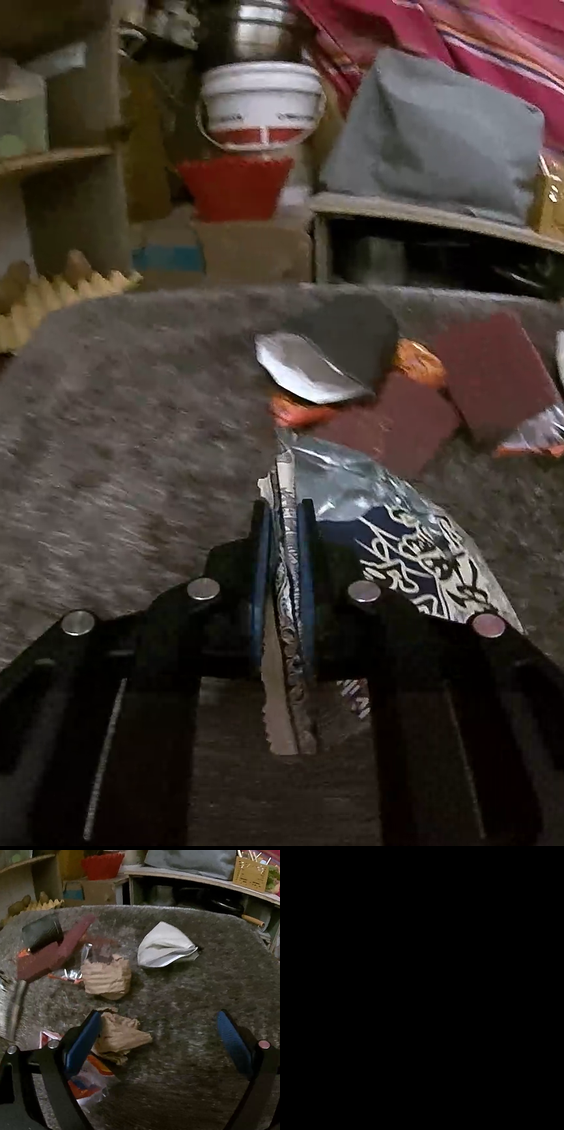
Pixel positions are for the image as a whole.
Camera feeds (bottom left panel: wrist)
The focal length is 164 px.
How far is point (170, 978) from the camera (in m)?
0.21
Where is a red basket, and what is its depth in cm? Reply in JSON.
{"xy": [102, 866], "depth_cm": 63.5}
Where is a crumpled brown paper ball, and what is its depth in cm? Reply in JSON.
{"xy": [121, 1036], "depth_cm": 11.5}
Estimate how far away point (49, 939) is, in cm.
23.3
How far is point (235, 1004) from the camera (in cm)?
17.6
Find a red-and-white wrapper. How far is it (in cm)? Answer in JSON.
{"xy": [89, 1080], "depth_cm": 8.5}
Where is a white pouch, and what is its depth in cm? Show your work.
Location: (165, 948)
Edges: (138, 950), (188, 938)
Span in pixels = sqrt((188 - 138)**2 + (950 - 938)**2) = 51 px
True span ~ 7.2 cm
Depth = focal length * true span / span in pixels = 164 * 7.2 / 51 = 23.2 cm
